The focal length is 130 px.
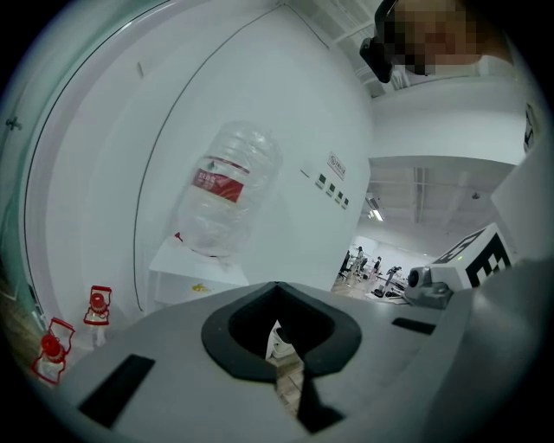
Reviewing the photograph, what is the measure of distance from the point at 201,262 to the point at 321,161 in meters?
0.89

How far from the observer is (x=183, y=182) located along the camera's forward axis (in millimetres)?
436

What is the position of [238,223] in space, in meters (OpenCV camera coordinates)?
(-0.105, 0.012, 0.363)

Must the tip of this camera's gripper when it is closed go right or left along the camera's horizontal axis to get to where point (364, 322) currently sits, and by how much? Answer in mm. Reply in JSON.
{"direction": "right", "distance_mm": 29}

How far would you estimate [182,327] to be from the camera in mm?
41

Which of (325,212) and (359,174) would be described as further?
(359,174)

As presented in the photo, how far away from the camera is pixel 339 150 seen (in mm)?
907

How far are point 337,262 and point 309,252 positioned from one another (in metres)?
0.47

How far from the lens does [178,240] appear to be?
0.36 metres

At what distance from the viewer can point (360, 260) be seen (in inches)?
173.28

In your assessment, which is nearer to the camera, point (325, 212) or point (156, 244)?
point (156, 244)

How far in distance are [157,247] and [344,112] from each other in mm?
1611

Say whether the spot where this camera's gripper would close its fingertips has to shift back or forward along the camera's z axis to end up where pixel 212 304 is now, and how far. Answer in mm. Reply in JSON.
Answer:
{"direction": "back", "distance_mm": 48}

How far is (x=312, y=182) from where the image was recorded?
2.647 ft

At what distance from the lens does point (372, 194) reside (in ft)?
11.64

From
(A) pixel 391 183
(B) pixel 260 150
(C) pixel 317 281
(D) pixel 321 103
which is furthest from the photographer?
(A) pixel 391 183

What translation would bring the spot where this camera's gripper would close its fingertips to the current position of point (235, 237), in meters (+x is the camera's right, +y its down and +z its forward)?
(-0.124, -0.001, 0.262)

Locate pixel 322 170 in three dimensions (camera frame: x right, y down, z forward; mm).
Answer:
(323, -342, 837)

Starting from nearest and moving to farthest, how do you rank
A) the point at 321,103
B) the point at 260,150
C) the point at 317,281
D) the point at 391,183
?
the point at 260,150
the point at 321,103
the point at 317,281
the point at 391,183

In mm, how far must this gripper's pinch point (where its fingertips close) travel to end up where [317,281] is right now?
1125

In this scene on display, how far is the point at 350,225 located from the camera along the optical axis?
116.7cm

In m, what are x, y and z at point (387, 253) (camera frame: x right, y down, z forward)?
(4.767, 1.431, 4.477)

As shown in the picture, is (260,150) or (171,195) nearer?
(260,150)

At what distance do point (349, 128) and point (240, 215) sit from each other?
4.132ft

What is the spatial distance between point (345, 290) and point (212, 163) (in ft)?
14.36

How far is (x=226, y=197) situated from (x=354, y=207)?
4.025 feet

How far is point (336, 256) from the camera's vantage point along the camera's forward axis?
3.728ft
